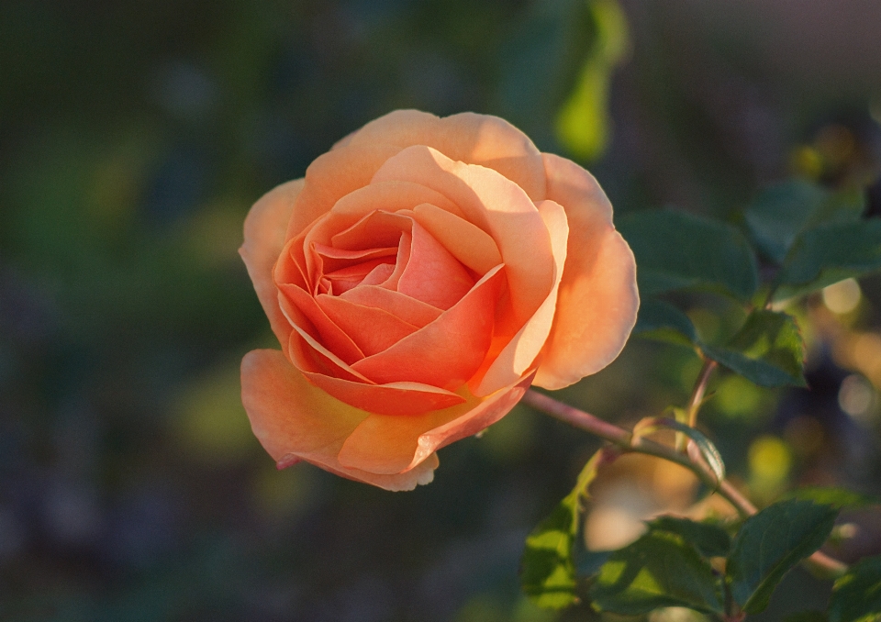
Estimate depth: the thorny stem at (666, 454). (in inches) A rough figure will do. 9
